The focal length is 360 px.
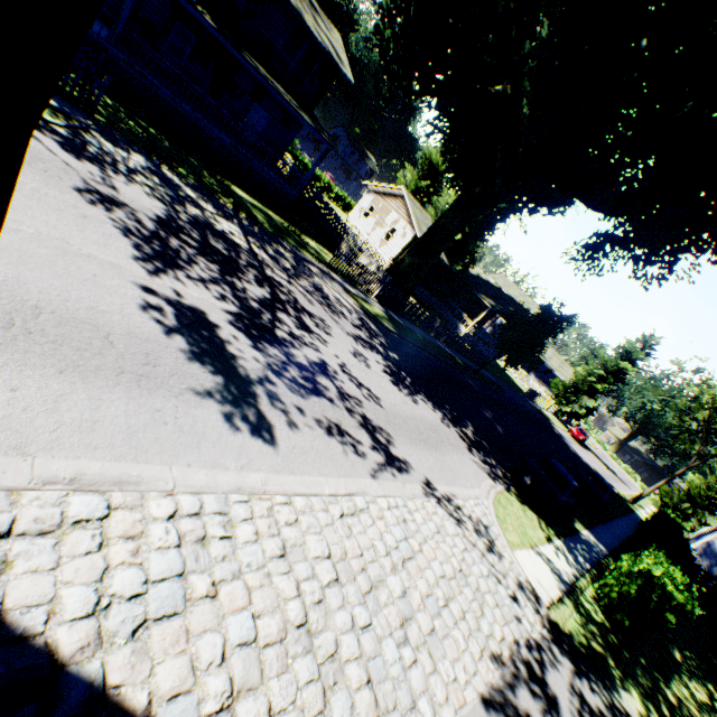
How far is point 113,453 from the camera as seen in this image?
4.14 metres

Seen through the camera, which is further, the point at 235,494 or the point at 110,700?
the point at 235,494

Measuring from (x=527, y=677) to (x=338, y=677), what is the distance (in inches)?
178

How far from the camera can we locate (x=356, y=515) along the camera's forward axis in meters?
6.27

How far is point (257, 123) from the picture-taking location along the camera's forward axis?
75.2 ft

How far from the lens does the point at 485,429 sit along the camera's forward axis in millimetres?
17453

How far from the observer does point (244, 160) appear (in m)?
19.6

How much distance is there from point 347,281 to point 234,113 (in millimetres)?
13270

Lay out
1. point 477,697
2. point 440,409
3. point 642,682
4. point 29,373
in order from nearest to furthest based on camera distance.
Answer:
point 29,373 → point 477,697 → point 642,682 → point 440,409

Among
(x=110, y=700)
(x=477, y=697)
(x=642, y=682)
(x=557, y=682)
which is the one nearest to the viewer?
(x=110, y=700)

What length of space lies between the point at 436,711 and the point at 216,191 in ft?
54.8

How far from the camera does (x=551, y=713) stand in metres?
6.22

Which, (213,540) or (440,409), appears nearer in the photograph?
(213,540)

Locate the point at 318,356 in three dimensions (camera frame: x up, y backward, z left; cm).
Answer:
(5, -1002, 111)

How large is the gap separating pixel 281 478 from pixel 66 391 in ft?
10.1

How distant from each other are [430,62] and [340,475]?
1687 cm

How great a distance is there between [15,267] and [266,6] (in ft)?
74.5

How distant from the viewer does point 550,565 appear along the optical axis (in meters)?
10.7

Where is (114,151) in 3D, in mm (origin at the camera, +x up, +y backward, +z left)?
(5901, -10234, 6956)

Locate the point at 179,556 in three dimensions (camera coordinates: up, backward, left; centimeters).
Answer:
(-212, -384, 191)

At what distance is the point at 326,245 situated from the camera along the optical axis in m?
23.0

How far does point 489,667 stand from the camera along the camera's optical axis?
5.95m

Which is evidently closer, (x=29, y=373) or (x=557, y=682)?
(x=29, y=373)
